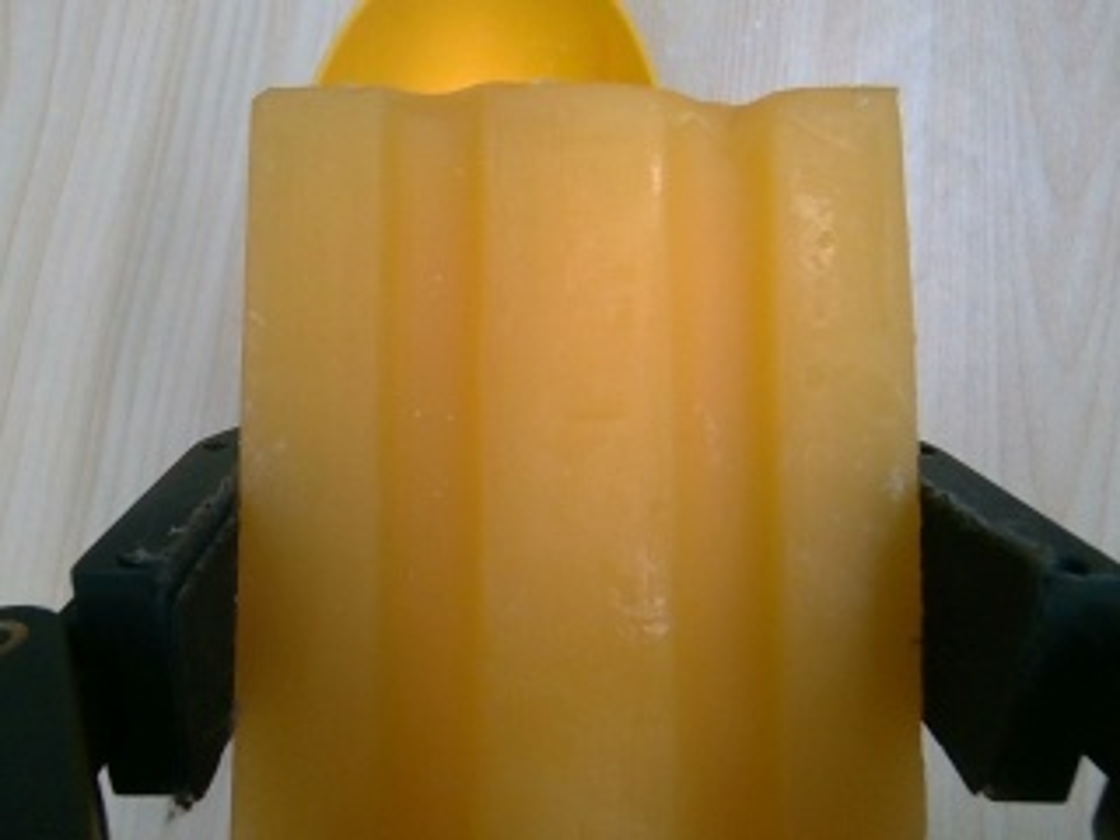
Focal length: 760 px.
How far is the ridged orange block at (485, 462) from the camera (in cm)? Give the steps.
Real size ≈ 6.6 cm
Endpoints: (243, 462), (915, 462)
Apparent size = 915 - 243 = 672 px
Depth = focal length × real size / apparent size = 760 × 6.6 / 672 = 7.5 cm
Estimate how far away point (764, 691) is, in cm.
7.3
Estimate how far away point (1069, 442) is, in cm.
19.0
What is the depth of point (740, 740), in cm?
7.2
